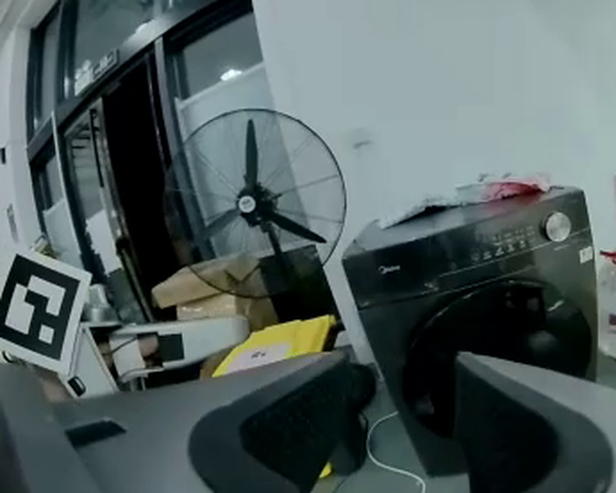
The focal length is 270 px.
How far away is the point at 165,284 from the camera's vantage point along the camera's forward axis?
60.87 inches

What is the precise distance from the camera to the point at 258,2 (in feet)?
3.850

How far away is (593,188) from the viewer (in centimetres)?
81.8

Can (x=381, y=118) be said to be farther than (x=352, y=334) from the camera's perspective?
No

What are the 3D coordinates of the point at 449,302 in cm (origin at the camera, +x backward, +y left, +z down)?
(-50.8, -28.7, 12.5)

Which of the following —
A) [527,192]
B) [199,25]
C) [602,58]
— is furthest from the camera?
[199,25]

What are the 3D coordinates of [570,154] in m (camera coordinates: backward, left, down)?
(-0.835, -1.223, -0.442)

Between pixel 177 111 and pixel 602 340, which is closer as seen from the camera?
pixel 602 340

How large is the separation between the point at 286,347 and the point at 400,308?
48.4 cm

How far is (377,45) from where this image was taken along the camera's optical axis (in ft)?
3.453

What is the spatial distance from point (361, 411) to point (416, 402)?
0.723 meters

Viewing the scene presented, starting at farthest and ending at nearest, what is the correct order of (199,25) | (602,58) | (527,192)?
1. (199,25)
2. (602,58)
3. (527,192)

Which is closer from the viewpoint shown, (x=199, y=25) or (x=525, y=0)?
(x=525, y=0)

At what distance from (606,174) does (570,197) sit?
1028mm

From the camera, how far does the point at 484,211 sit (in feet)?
1.669

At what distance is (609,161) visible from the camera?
0.750 m

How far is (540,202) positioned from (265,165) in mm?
983

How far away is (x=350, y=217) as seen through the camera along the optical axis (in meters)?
1.292

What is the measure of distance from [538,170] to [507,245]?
886mm

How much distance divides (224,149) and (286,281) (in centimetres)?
60.6

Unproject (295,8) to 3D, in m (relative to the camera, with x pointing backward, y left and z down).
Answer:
(-1.130, 0.153, -1.194)

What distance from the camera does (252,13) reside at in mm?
1566

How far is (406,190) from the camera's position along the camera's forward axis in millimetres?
1174
